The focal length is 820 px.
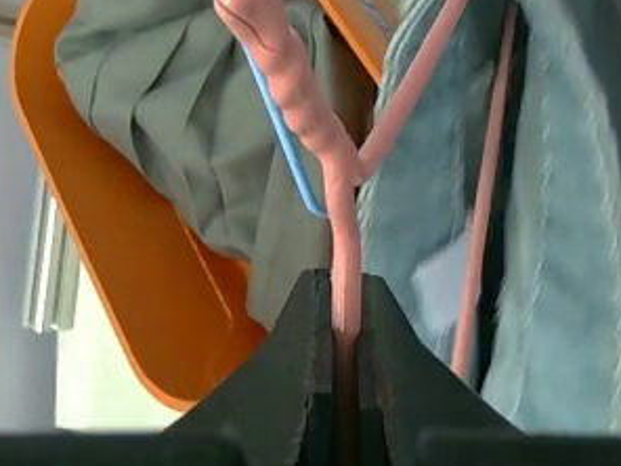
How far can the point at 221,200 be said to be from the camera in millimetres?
630

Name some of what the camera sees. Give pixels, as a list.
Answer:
- skirt [580,156]

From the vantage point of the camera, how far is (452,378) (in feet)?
0.315

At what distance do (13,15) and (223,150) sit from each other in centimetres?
33.2

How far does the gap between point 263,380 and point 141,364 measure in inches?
19.69

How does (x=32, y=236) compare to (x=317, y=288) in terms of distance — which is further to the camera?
(x=32, y=236)

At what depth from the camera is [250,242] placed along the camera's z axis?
0.632 metres

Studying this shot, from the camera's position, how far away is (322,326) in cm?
11.6

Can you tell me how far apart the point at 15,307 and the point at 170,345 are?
362mm

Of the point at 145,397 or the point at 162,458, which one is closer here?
the point at 162,458

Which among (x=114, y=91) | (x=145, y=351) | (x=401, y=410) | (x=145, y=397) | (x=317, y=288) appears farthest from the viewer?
(x=145, y=397)

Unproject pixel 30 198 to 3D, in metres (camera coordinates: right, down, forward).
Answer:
(-0.302, -0.038, 0.903)

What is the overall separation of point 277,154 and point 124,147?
0.147m

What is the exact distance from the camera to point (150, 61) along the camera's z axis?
625 millimetres

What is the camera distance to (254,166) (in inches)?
23.62

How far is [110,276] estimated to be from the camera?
2.026 feet

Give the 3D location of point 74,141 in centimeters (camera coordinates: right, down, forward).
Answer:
(-19.4, -7.6, 68.7)

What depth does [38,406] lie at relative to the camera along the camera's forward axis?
0.929m
